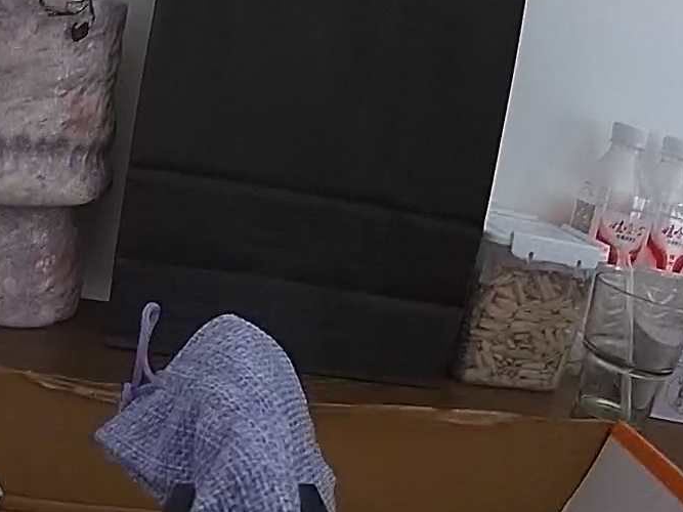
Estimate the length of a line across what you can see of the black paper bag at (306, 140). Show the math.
True size ≈ 25.0 cm
Edges: (137, 112), (493, 173)
Apparent size = √((493 − 137)² + (173 − 112)²) = 361 px
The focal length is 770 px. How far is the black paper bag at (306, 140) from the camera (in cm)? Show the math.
Depth = focal length × true size / apparent size = 770 × 25.0 / 361 = 53.3 cm
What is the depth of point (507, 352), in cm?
57.5
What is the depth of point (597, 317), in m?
0.555
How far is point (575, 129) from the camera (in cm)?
62.6
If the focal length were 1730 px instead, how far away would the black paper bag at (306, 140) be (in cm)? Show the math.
Depth = focal length × true size / apparent size = 1730 × 25.0 / 361 = 119.8 cm
